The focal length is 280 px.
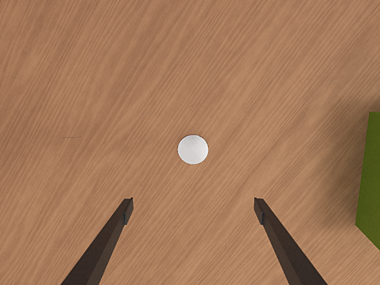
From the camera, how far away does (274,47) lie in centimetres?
19.1

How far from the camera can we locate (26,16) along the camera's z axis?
19.5cm

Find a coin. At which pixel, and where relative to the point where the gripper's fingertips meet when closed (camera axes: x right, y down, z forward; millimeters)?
[193,149], offset (1, -23, 78)

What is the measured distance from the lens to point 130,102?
0.674ft

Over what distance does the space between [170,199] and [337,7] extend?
0.176 m

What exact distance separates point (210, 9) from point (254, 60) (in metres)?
0.044

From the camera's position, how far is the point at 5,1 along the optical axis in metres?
0.193

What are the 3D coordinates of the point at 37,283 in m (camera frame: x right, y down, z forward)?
(-0.133, 0.123, 0.249)

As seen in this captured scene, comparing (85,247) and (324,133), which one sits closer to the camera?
(324,133)

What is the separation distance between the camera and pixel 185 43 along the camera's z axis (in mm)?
193

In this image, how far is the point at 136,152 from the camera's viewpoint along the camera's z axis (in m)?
0.214

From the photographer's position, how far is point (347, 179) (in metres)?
0.210

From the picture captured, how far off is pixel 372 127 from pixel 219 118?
103mm

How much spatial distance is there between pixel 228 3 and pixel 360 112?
0.384 ft

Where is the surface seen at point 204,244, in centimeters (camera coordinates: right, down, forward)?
(1.2, 8.3, 23.0)

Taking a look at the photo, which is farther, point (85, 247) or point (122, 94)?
point (85, 247)

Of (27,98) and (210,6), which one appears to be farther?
(27,98)

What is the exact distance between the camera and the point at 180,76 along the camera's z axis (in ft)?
0.652
